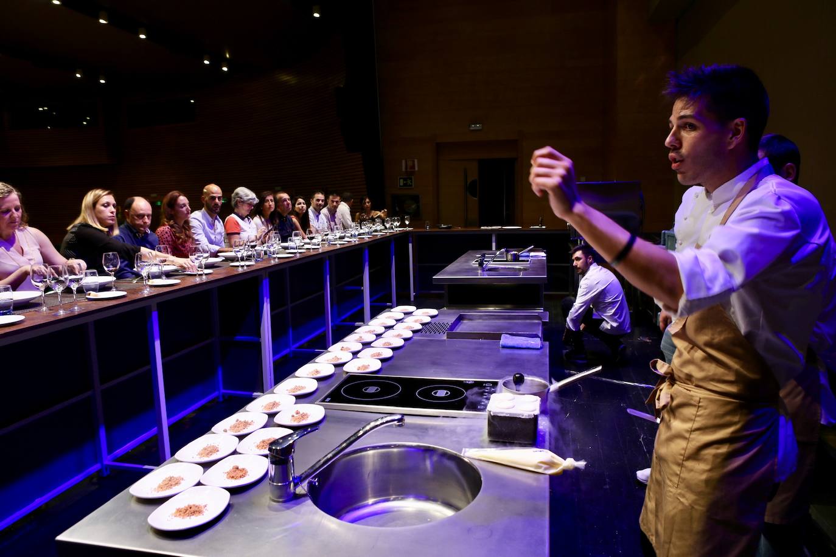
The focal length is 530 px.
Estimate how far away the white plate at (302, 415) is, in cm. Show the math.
Edge pixels: (275, 415), (324, 415)
Real size ≈ 13.9 cm
Size in pixels = 324 - 275 = 49 px
Depth = focal length · real size / size in pixels = 530 · 13.9 / 49 = 150.3 cm
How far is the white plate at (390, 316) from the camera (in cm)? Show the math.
Edge pixels: (379, 314), (404, 317)
Real size ≈ 13.3 cm
Size in pixels = √((404 - 379)² + (317 - 314)²) = 25 px
Depth = focal length · real size / size in pixels = 530 · 13.3 / 25 = 282.0 cm
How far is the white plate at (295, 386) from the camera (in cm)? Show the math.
Edge pixels: (275, 386), (317, 387)
Real size ≈ 13.7 cm
Size in pixels = √((317 - 275)² + (387 - 386)²) = 42 px
Depth = focal length · real size / size in pixels = 530 · 13.7 / 42 = 172.9 cm
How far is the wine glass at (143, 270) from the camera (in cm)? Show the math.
Edge pixels: (146, 248), (143, 293)
Real size ≈ 25.9 cm
Size in pixels = √((146 - 143)² + (293 - 248)²) = 45 px
Depth = focal length · real size / size in pixels = 530 · 25.9 / 45 = 305.0 cm
